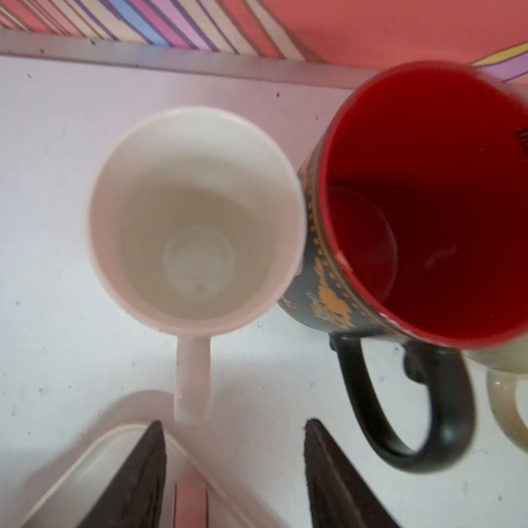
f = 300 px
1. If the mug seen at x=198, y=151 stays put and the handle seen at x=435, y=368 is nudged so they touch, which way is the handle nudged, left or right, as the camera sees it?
left
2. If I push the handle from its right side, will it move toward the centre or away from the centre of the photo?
toward the centre
